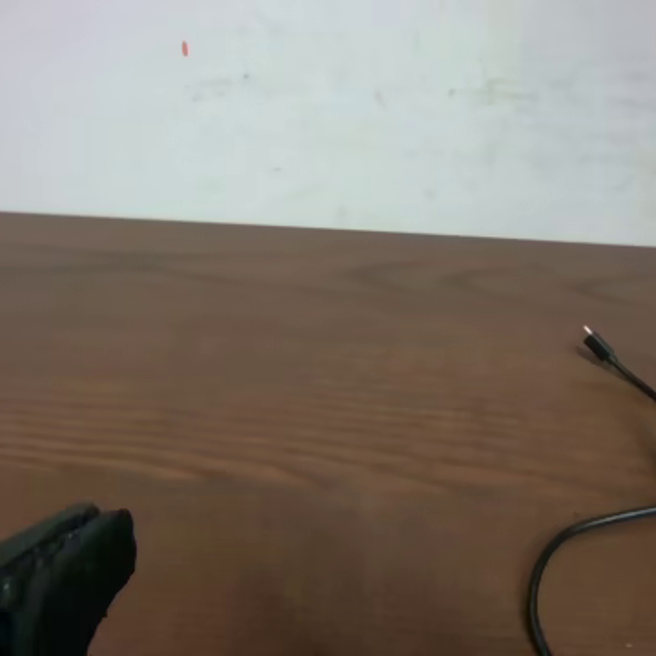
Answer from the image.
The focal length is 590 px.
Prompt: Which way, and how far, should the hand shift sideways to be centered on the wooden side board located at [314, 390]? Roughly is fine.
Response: Just about 0.06 meters to the left.

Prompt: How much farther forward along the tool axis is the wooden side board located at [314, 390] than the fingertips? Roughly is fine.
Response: 0.26 meters more.

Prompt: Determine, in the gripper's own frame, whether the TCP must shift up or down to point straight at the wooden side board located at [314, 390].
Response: Shift down.

